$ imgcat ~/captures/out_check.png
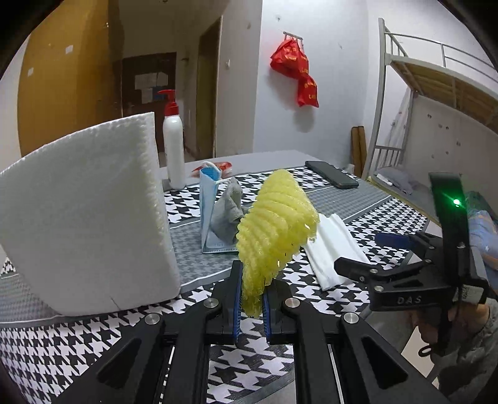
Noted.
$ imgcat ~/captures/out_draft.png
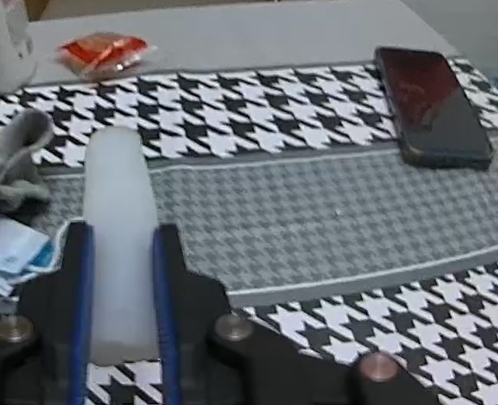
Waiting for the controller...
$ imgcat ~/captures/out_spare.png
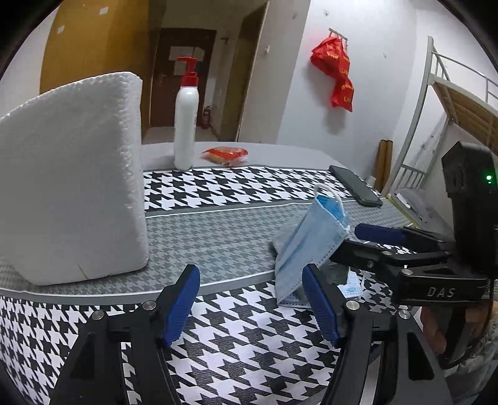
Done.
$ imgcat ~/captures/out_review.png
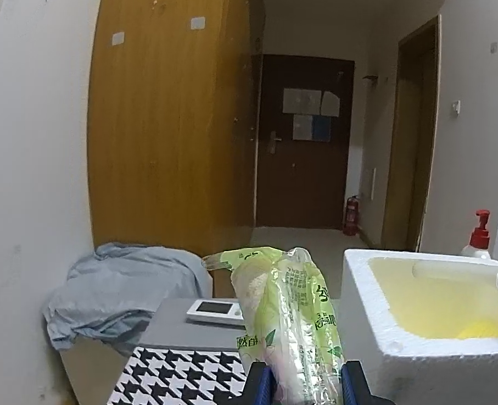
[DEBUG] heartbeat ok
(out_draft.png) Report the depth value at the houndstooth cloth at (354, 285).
26.5 centimetres
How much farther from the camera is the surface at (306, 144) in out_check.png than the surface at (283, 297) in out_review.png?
154.4 centimetres
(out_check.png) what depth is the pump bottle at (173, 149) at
31.8 centimetres
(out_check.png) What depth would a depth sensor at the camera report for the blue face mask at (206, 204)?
20.8 centimetres
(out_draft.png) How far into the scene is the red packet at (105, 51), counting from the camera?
39.7 centimetres
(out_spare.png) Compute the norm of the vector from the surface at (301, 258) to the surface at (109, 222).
14.8 centimetres
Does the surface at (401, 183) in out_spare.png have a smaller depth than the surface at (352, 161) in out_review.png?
Yes
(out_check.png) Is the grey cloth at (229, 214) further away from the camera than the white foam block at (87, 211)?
Yes
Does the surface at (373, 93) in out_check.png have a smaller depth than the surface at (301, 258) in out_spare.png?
No
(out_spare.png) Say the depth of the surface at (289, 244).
16.6 centimetres
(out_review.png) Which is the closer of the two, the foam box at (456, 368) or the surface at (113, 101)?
The foam box at (456, 368)
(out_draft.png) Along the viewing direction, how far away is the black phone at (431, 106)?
37.3 centimetres
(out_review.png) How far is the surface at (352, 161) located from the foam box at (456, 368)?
392.9 centimetres
